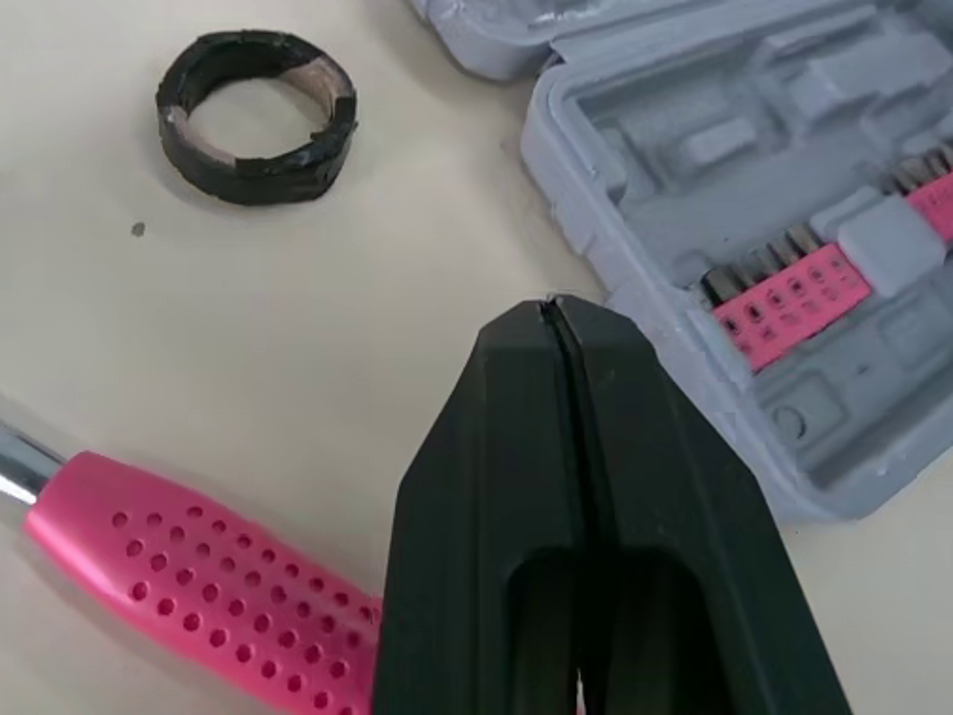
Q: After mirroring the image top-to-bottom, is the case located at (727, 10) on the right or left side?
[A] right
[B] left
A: [A] right
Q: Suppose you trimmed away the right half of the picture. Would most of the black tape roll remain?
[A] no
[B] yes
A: [B] yes
